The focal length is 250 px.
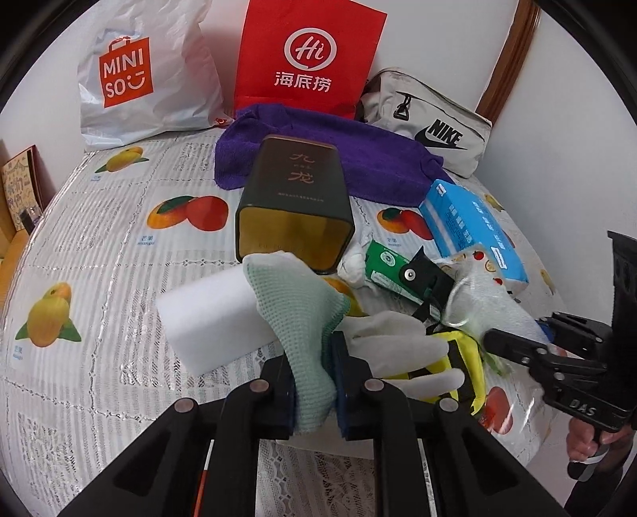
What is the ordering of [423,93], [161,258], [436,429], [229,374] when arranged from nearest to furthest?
[436,429] → [229,374] → [161,258] → [423,93]

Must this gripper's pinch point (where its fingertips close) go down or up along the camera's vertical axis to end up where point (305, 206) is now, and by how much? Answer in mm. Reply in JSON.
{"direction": "up", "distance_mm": 79}

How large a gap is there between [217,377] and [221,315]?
0.055 meters

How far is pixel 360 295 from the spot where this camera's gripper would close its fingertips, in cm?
8.2

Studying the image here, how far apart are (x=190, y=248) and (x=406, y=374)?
190 mm

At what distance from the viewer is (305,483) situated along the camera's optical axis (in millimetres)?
107

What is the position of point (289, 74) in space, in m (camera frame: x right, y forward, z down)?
(-0.041, 0.303, -0.338)

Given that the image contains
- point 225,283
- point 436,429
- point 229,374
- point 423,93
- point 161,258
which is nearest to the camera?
point 436,429

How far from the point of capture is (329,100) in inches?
13.95

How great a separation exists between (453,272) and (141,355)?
262mm

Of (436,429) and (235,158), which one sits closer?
(436,429)

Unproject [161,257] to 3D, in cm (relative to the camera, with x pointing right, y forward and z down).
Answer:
(-12.7, 17.4, -1.6)

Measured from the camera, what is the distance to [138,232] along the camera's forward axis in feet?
0.596

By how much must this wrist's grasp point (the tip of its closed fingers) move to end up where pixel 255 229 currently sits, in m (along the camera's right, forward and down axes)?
(-0.040, 0.031, -0.067)

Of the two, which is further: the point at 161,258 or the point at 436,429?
the point at 161,258

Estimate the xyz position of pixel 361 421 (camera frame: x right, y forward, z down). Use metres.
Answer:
(0.015, 0.066, 0.045)

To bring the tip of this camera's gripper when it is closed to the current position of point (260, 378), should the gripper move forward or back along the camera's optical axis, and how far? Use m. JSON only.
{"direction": "back", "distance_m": 0.047}

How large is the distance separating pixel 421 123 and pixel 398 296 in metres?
0.402

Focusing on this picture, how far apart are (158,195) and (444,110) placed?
21.69 inches

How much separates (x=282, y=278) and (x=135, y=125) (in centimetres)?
36.1

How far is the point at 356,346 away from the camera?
12.3cm

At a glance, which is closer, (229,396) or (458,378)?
(229,396)

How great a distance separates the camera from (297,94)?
0.339 m

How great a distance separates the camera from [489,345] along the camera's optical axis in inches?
5.39

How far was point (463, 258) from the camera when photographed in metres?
0.187

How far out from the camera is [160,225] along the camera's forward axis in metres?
0.192

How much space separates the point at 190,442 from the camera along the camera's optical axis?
53mm
